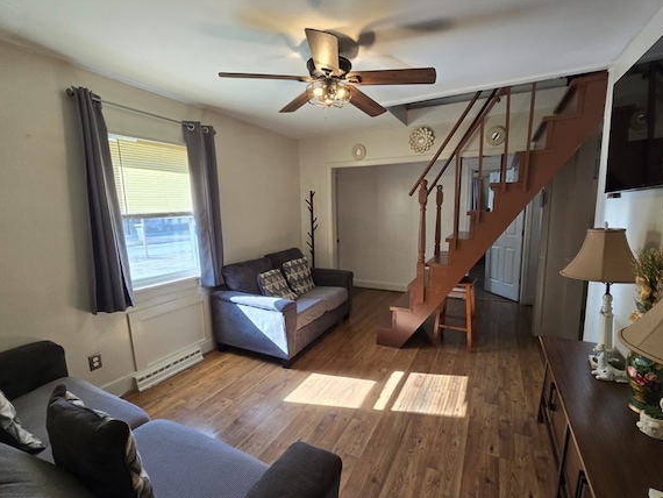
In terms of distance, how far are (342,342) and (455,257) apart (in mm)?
1509

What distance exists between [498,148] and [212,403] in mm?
3779

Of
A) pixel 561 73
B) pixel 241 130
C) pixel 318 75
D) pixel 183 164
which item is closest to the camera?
pixel 318 75

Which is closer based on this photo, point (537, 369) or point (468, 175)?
point (537, 369)

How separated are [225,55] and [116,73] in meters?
0.94

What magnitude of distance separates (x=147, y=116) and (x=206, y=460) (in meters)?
2.62

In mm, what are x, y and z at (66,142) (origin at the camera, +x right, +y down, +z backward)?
(-1784, -714, -2150)

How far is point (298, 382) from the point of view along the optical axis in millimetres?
2598

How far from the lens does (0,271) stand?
186cm

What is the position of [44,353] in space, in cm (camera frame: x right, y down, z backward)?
(-170, 62, -185)

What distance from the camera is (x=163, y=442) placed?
1340 millimetres

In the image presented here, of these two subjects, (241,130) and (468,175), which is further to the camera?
(468,175)

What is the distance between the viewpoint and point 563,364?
1527 millimetres

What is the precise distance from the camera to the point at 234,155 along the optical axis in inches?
137

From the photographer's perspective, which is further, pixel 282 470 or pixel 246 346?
pixel 246 346

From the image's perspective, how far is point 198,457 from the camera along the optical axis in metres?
1.25

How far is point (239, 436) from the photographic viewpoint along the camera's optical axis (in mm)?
1972

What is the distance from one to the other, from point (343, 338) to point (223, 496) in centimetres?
244

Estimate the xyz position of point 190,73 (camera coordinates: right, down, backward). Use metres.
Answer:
(-1.04, -1.30, -2.34)

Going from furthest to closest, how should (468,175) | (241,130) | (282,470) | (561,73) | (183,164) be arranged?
(468,175)
(241,130)
(183,164)
(561,73)
(282,470)

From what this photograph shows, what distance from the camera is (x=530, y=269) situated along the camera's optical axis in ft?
13.8

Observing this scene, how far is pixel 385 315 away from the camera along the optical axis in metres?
3.64

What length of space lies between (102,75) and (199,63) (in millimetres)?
789
